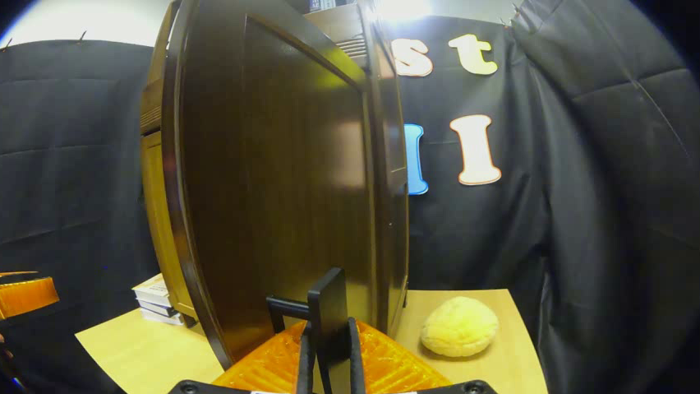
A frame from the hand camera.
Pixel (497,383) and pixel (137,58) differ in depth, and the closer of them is pixel (497,383).
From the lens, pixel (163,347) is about 44.8 centimeters away.
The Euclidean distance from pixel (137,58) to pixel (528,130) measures 190.4 centimeters.
